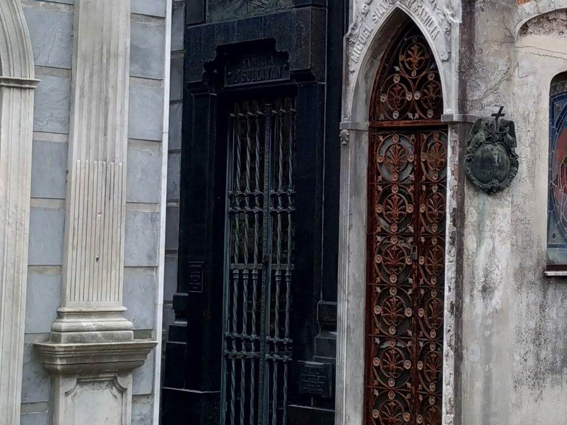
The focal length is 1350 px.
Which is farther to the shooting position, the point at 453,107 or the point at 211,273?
the point at 211,273

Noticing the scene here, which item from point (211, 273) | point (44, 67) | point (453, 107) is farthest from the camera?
point (211, 273)

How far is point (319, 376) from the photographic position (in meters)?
9.73

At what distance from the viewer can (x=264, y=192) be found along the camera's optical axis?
1051 cm

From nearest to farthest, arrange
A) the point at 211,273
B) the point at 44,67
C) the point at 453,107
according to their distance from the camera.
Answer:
the point at 44,67 < the point at 453,107 < the point at 211,273

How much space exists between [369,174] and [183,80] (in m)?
2.23

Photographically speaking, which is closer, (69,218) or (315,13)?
(69,218)

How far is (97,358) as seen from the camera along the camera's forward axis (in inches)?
276

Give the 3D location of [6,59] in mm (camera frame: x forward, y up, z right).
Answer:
(6811, 768, -1379)

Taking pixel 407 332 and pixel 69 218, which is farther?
pixel 407 332

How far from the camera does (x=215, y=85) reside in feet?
35.8

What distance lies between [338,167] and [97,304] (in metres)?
3.16

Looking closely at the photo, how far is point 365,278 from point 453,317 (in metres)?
0.93

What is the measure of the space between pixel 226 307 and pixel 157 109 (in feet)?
11.9

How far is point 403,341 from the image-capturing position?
9.30m

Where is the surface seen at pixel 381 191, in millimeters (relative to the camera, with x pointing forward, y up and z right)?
(9517, 149, 691)

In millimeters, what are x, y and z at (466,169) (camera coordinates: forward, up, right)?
(8809, 279, 1197)

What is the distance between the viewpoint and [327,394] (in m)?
9.69

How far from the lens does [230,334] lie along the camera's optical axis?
10.7 metres

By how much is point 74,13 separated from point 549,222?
13.4 feet

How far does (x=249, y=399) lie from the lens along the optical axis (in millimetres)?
10562

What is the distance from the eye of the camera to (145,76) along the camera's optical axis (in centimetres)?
735

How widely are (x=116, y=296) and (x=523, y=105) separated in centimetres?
342
